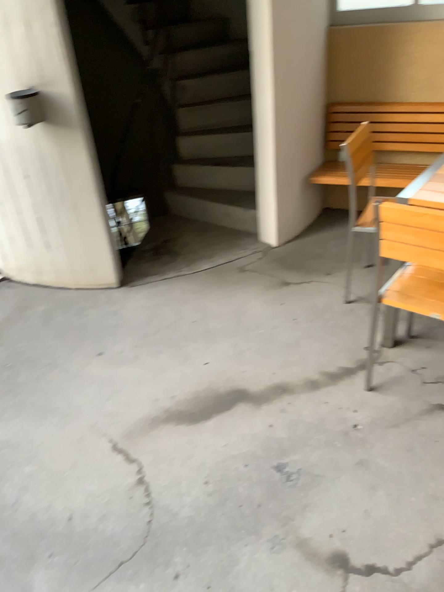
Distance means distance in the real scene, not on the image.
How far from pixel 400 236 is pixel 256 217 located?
1750mm

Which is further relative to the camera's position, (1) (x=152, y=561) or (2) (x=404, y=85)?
(2) (x=404, y=85)

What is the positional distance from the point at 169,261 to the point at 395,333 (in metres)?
1.57

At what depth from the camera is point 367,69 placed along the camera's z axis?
325cm

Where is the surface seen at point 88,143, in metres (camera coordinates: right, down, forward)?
(-0.71, -0.78, 2.64)

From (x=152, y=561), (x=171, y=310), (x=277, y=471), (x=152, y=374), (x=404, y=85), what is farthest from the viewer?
(x=404, y=85)

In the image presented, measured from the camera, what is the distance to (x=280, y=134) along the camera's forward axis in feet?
10.2

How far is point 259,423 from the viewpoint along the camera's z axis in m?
1.98

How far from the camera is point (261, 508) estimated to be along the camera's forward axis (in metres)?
1.64

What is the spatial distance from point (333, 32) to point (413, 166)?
103 cm

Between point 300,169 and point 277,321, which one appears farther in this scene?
point 300,169

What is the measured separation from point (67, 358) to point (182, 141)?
2.23 metres

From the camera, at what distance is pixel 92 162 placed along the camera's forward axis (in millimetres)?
2701

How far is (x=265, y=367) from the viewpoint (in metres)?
2.29

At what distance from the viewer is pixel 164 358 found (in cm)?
240

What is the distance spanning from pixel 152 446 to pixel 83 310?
1.17 meters

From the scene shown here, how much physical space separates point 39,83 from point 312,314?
1817 mm

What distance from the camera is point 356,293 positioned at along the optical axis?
9.07 feet

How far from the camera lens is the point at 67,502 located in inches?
68.0

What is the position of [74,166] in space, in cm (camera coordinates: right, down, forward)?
(-79, -66, 265)

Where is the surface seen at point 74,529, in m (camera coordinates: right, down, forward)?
(-0.49, 0.79, 1.63)

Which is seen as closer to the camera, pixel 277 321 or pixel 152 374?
pixel 152 374

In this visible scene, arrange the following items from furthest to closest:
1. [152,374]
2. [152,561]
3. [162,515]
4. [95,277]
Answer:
[95,277] > [152,374] > [162,515] > [152,561]
